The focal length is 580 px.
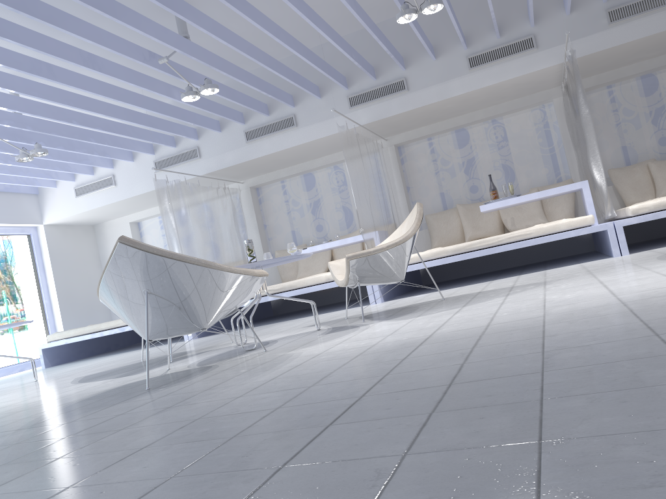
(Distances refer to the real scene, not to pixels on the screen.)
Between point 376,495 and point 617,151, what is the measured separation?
23.0ft

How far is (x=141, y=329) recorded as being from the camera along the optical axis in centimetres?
310

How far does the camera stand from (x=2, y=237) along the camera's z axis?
32.2 feet

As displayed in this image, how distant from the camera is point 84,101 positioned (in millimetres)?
5651

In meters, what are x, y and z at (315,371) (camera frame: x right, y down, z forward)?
(-0.07, 0.46, 2.18)

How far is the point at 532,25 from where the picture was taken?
5.96 m

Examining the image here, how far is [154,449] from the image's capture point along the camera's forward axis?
148cm

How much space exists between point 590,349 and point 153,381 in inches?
90.1

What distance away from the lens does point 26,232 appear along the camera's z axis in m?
8.28

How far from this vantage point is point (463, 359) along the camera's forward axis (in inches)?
70.1

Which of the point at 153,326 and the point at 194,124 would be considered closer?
the point at 153,326

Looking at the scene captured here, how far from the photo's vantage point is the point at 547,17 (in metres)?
5.96

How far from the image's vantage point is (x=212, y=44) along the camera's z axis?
622 cm

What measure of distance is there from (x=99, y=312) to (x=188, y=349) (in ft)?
15.8

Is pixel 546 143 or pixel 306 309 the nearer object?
pixel 546 143

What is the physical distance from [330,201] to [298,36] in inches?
94.2

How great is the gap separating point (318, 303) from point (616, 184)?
402cm

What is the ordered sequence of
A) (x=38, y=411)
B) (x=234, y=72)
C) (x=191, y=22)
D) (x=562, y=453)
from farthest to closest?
(x=234, y=72) > (x=191, y=22) > (x=38, y=411) > (x=562, y=453)

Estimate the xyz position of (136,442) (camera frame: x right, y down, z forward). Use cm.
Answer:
(-55, 54, 161)

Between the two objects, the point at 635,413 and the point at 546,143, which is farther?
the point at 546,143

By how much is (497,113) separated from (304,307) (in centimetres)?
362

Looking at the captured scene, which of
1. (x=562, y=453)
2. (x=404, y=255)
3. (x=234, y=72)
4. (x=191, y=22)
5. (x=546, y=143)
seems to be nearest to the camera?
(x=562, y=453)

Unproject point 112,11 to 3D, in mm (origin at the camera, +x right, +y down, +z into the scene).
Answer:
(-1554, -1678, 4060)
